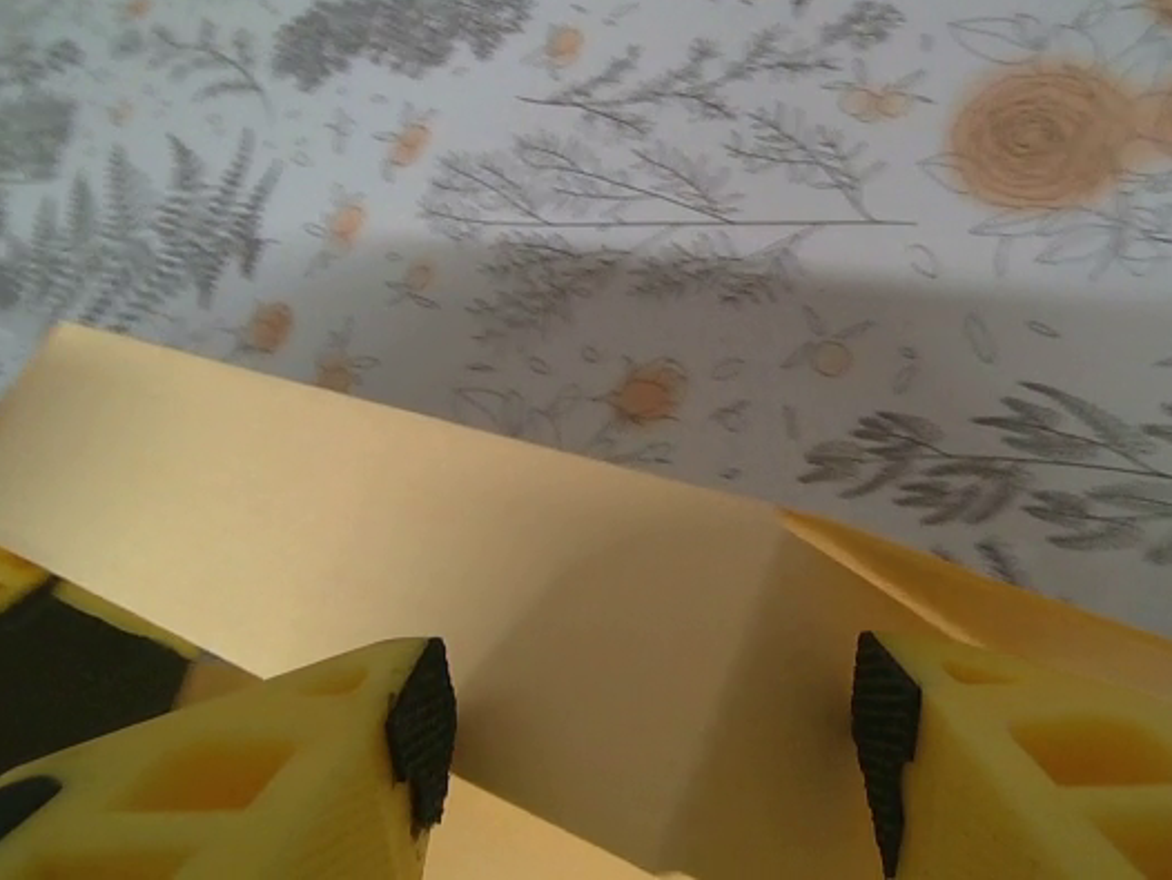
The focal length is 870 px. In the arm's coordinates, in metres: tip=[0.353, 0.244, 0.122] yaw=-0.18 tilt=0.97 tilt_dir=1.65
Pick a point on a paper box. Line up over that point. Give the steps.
Paper box: at (649, 633)
Spot straight below the gripper: (654, 676)
Error right in the image ≈ 0.001 m
Error up in the image ≈ 0.003 m
Image right, in the arm's axes = (cos(yaw), sin(yaw)) = (cos(-0.18), sin(-0.18)) = (0.984, -0.179)
Image up, in the arm's axes = (-sin(yaw), cos(yaw)) = (0.179, 0.984)
Move = error right · image right + error up · image up = 0.001 · (0.984, -0.179) + 0.003 · (0.179, 0.984) = (0.002, 0.003) m
Goal = tip + move = (0.353, 0.244) + (0.002, 0.003) = (0.355, 0.247) m
Distance to move = √(0.002² + 0.003²) = 0.004 m
Lined up to begin with (within 0.02 m)? 0.004 < 0.02, so yes
